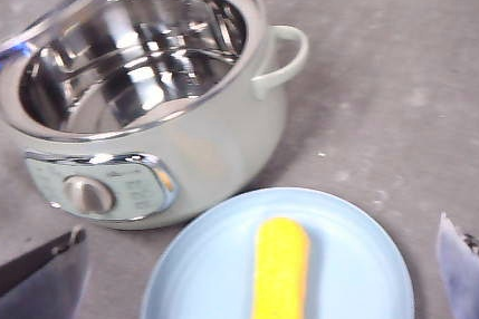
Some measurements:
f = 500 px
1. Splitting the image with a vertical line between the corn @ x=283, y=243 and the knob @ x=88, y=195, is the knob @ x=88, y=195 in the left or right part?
left
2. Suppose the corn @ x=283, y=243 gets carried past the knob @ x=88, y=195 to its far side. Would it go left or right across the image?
left
